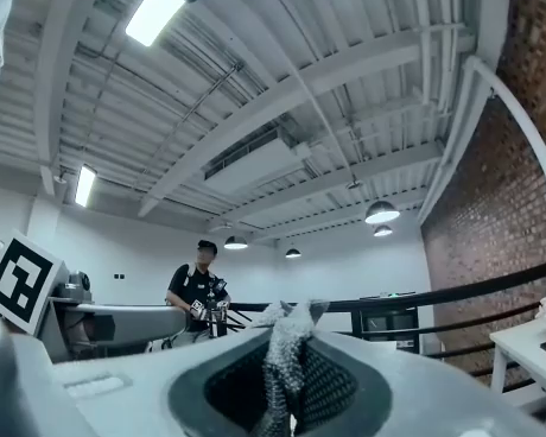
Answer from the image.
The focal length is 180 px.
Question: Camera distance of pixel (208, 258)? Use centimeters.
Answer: 159 cm

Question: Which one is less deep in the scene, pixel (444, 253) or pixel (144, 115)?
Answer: pixel (144, 115)

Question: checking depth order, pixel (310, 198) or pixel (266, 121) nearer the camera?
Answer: pixel (266, 121)

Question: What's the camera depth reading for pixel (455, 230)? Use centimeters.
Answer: 225 cm

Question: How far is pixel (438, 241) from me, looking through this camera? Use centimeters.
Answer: 323 cm

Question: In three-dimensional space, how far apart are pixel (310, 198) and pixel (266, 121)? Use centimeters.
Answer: 272 cm

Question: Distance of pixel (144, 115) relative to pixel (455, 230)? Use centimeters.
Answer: 492 cm

